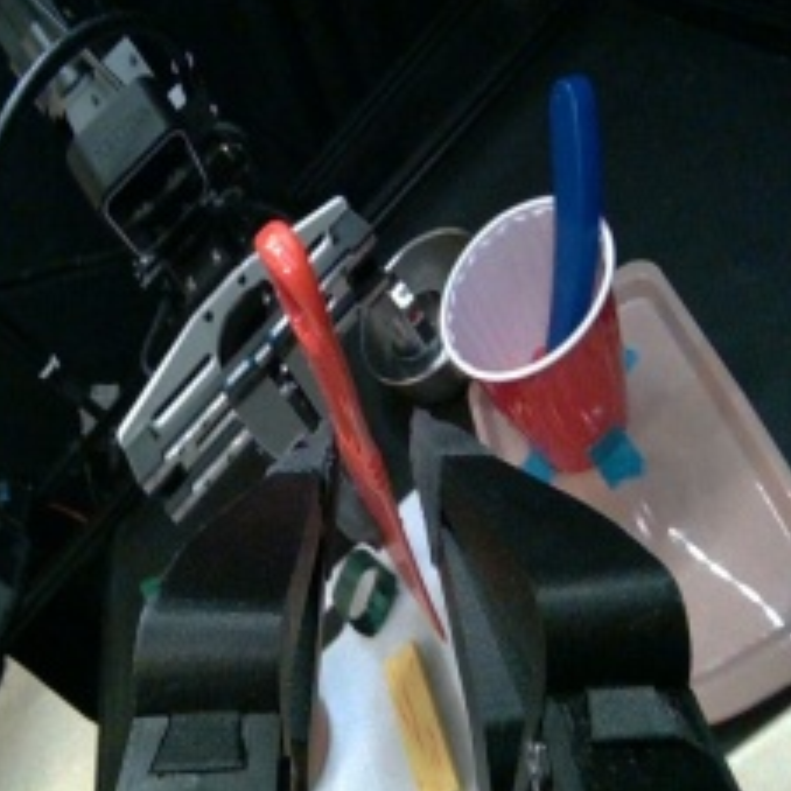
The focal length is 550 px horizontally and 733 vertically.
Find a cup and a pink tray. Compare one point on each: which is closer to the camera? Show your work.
Cup: pixel (498, 299), depth ≈ 35.5 cm
Pink tray: pixel (715, 495), depth ≈ 30.0 cm
Comparison: 30.0 < 35.5
Closer: pink tray
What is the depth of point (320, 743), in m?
0.373
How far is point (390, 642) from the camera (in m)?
0.388
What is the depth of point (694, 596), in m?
0.285
